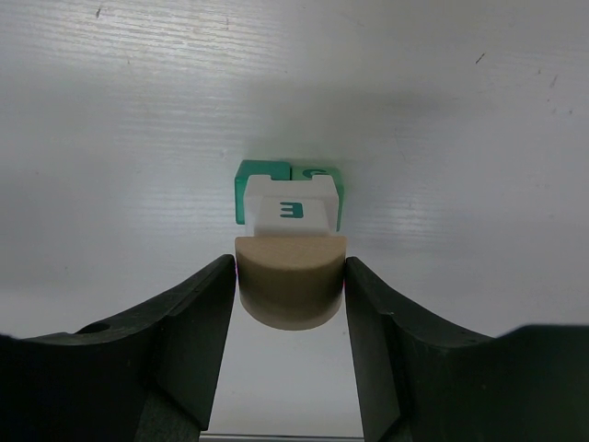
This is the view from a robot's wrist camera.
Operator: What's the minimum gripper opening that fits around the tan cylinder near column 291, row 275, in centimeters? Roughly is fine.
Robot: My estimate is 4 centimeters.
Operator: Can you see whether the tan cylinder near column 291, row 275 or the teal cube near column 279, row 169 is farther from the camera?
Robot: The teal cube is the more distant one.
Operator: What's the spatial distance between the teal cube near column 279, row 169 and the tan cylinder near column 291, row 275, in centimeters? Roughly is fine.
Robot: That's roughly 9 centimeters.
